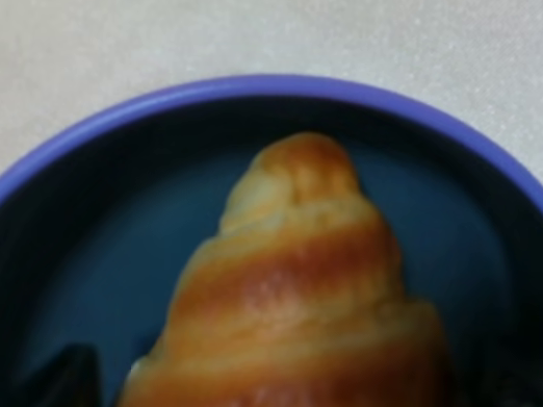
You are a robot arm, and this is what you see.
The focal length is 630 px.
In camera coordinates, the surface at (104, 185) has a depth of 138 mm.
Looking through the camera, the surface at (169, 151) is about 137 mm away.
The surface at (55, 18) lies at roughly 142 mm from the camera.
